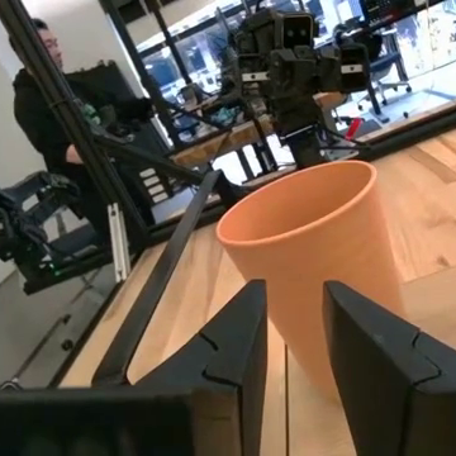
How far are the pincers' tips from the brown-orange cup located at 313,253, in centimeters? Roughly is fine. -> 7 cm.
